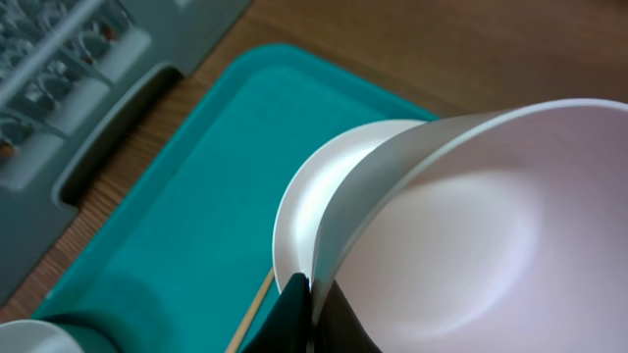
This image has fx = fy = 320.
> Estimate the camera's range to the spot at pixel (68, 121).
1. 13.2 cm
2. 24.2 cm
2
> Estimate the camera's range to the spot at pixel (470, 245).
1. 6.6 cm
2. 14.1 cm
2
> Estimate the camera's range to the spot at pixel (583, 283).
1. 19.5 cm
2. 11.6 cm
2
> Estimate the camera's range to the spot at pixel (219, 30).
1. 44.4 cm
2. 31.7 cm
2
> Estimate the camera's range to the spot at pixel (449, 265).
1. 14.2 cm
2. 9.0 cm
1
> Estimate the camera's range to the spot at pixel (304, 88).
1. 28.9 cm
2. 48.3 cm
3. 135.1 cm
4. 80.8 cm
1
